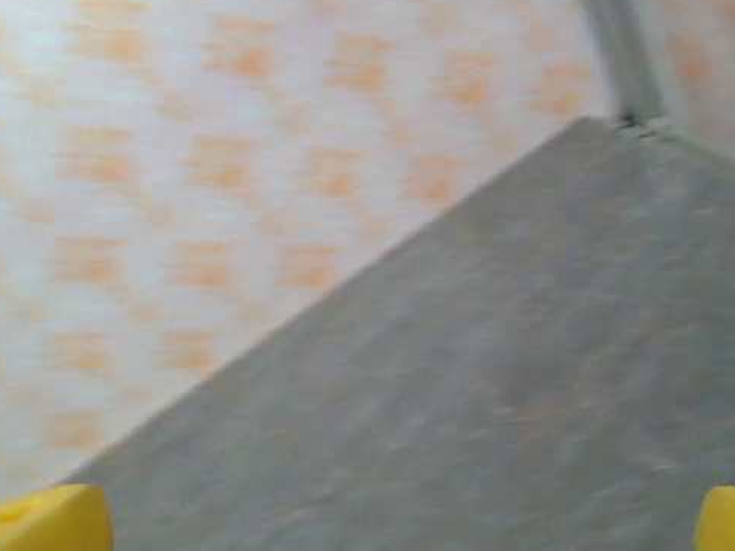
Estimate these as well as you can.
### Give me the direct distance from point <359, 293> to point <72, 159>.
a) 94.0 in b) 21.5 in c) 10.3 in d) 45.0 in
c

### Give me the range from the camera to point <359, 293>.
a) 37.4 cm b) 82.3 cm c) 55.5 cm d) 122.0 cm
c

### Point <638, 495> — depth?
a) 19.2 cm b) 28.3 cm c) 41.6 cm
b

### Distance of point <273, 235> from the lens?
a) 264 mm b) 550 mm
b

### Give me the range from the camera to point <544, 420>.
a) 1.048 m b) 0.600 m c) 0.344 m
c

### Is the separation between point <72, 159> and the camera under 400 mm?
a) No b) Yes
a

